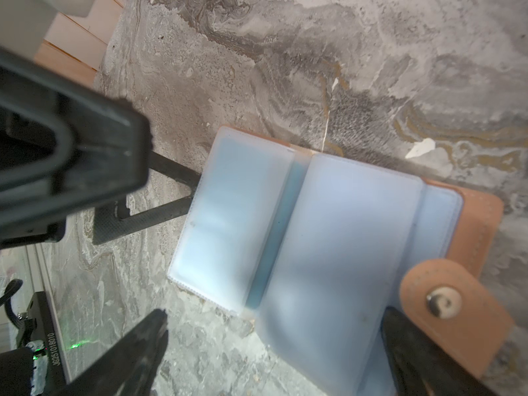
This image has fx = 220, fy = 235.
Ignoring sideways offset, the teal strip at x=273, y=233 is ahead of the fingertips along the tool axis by 1.3 in.
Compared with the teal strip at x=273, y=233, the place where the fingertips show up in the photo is lower.
